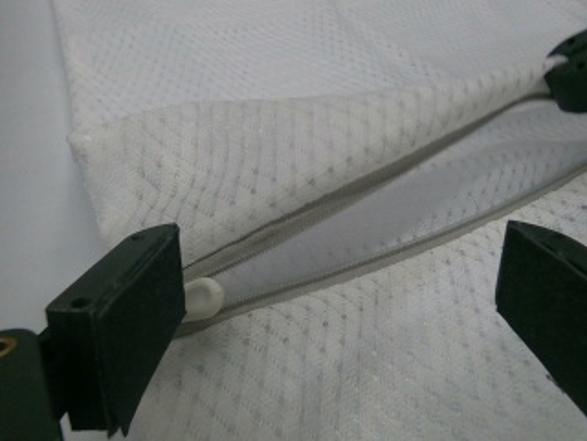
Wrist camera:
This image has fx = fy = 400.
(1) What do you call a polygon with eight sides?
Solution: A polygon with eight sides is called an octagon.
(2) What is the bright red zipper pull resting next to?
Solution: The zipper pull is white, not red.
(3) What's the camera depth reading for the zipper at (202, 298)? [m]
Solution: 0.106 meters
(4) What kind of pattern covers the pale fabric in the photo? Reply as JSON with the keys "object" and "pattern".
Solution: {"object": "pale fabric", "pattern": "mesh of small holes"}
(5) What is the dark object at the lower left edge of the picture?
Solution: It is one of the gripper's black fingers.
